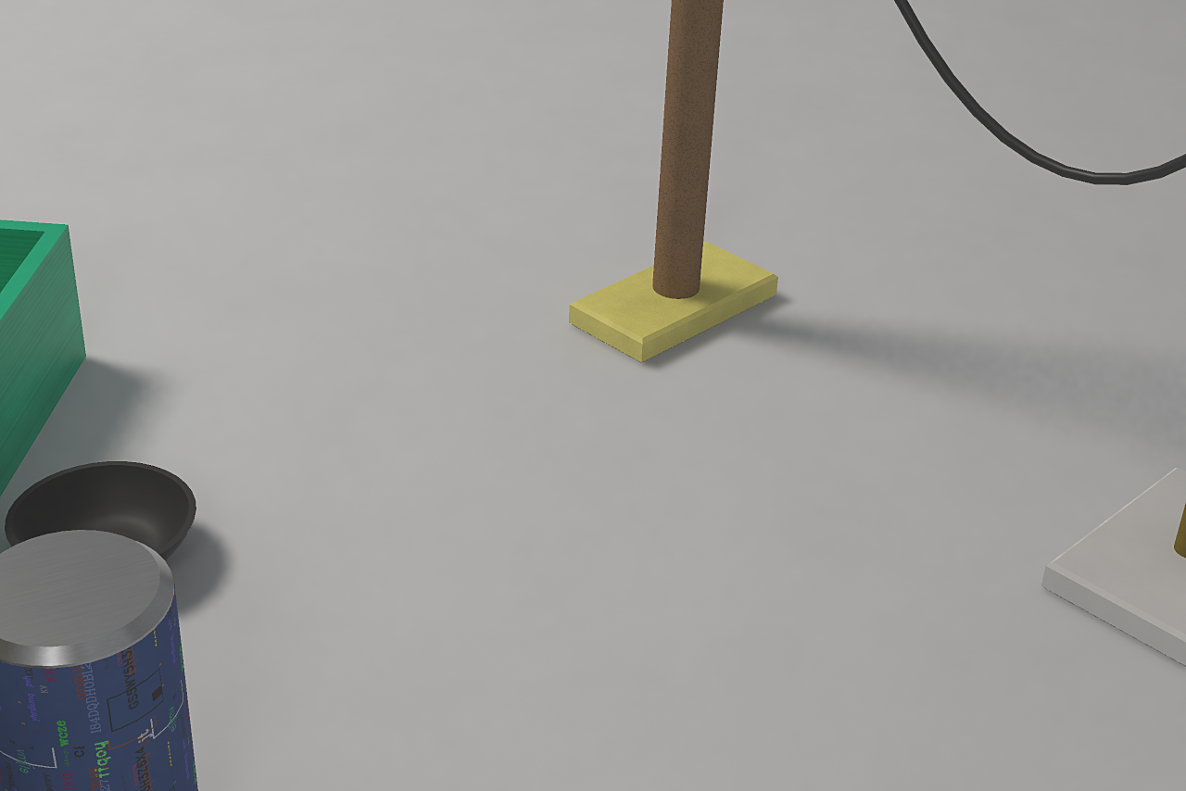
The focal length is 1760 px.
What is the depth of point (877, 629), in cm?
74.2
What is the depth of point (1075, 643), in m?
0.739
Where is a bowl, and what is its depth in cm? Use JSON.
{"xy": [107, 505], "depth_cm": 77.9}
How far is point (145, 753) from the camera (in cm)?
56.5
